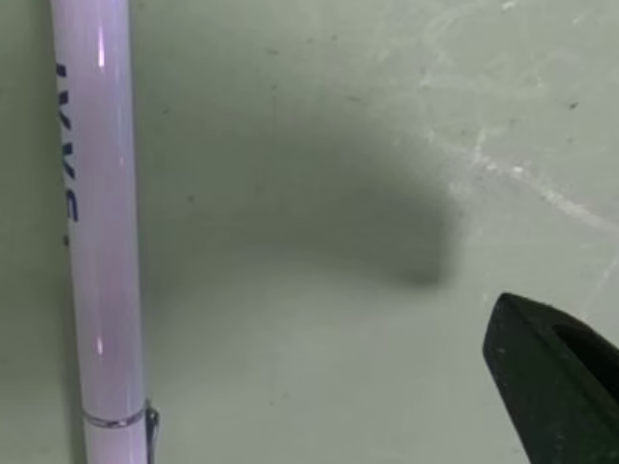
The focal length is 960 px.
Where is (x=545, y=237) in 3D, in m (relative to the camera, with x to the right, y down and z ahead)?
(0.032, 0.001, 0.148)

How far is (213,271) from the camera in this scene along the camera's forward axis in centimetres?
13.7

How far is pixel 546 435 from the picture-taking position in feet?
0.381

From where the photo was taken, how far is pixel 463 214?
0.471ft

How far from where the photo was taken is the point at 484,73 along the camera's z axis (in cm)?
13.6

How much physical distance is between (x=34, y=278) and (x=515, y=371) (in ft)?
0.206

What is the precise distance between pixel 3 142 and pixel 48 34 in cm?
1.5

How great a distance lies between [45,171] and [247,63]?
1.15 inches

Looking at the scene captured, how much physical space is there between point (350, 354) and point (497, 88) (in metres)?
0.042

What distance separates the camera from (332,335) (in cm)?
14.6

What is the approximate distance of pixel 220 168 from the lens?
131 millimetres

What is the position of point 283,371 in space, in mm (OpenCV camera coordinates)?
(-4, 21, 146)

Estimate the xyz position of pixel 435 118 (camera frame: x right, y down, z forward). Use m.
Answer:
(0.015, -0.014, 0.137)

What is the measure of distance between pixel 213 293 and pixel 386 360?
0.029 meters

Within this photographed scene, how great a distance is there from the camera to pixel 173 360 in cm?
14.1

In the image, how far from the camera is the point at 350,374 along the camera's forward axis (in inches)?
5.87

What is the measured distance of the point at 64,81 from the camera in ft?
0.387
